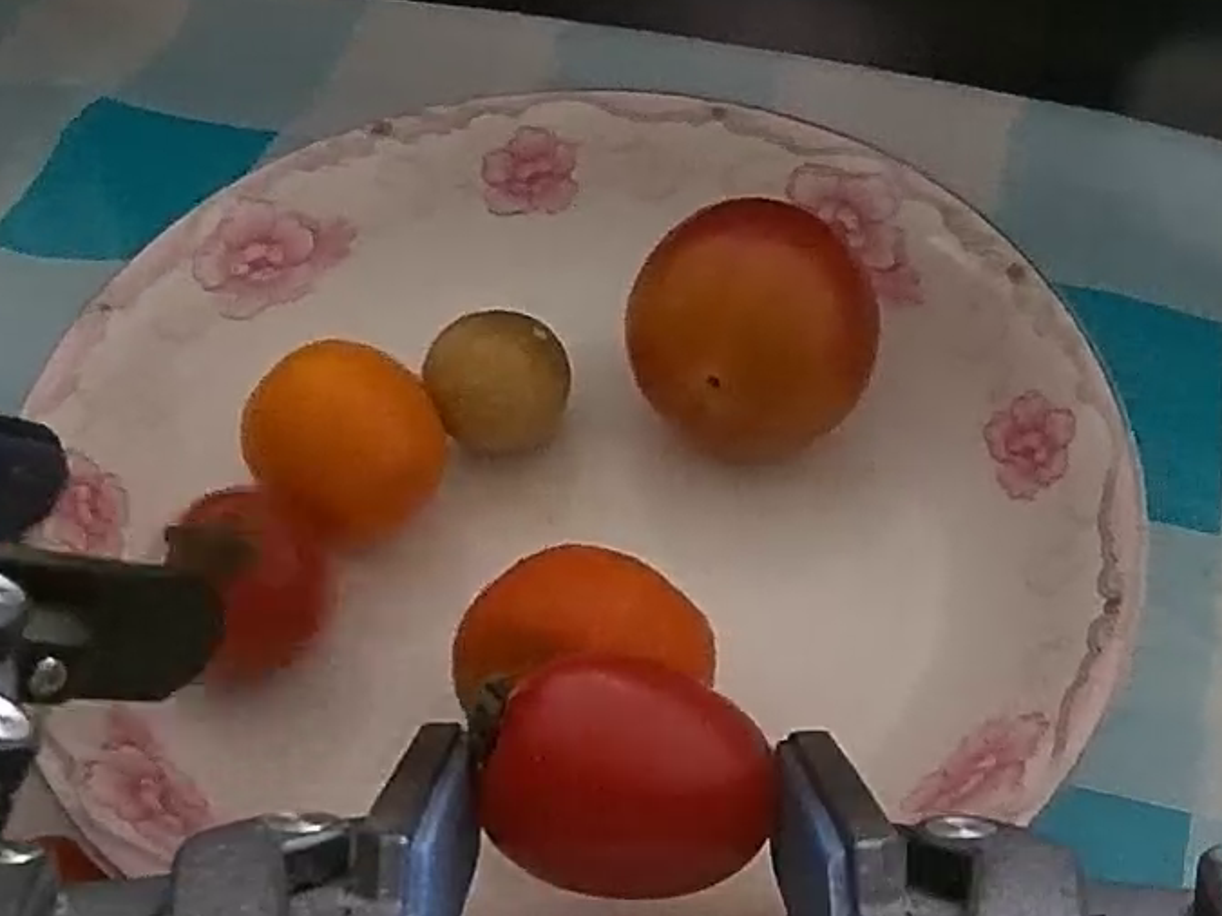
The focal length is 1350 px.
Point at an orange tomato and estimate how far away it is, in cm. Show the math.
Position in the image: (343, 437)
Endpoints: (266, 375), (428, 497)
Size in the image = √((428 - 266)² + (497 - 375)²) = 203 px
Physical size ≈ 3.3 cm
Distance from the camera = focal length × physical size / size in the image = 1350 × 3.3 / 203 = 21.9 cm
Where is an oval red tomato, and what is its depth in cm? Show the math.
Position in the image: (625, 779)
Endpoints: (602, 897), (659, 666)
Size in the image = √((659 - 602)² + (897 - 666)²) = 238 px
Physical size ≈ 2.5 cm
Distance from the camera = focal length × physical size / size in the image = 1350 × 2.5 / 238 = 14.2 cm
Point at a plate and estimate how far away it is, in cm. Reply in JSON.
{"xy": [927, 583], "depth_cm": 21.4}
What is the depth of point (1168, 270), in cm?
26.9
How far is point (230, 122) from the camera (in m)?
0.317
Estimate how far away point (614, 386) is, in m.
0.246
